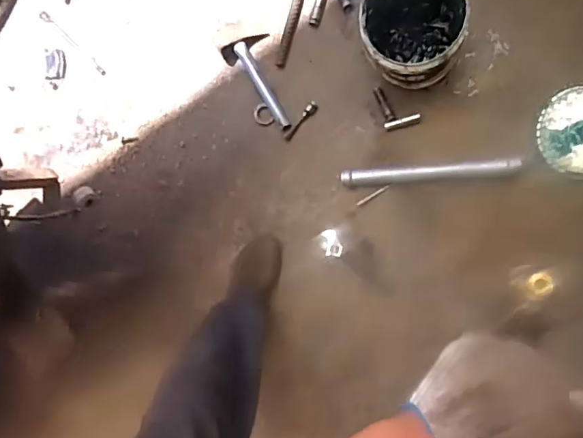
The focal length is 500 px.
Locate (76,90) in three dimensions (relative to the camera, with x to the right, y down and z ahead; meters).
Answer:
(-0.526, -0.315, 1.316)

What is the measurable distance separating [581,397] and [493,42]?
79.4 cm

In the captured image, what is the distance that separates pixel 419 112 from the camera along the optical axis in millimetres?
1088

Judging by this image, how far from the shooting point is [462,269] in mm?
1044

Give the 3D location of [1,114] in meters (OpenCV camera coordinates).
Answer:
(-0.720, -0.258, 1.349)

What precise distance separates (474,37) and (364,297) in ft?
2.02

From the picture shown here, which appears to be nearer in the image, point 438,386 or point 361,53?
point 438,386

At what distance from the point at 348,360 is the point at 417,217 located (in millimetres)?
354

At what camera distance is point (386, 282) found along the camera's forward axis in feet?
3.58

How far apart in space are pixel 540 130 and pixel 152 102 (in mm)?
893

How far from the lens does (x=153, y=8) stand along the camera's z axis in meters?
1.29

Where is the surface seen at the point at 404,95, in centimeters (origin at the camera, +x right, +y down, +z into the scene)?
(25.3, -27.2, 110.1)

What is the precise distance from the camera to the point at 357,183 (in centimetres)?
108.4

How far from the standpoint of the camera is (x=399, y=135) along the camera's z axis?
109.7 cm

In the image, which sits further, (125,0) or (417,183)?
(125,0)

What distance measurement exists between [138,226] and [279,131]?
1.314 ft

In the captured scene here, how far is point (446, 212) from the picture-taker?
41.95 inches

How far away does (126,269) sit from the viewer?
1205 millimetres

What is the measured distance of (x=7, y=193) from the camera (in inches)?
50.34

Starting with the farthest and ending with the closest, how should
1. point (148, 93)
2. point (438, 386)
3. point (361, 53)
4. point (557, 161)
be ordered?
point (148, 93), point (361, 53), point (557, 161), point (438, 386)

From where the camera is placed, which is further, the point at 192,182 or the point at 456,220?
the point at 192,182

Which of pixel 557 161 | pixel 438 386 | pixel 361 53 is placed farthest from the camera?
pixel 361 53

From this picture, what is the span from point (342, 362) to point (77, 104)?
2.969 ft
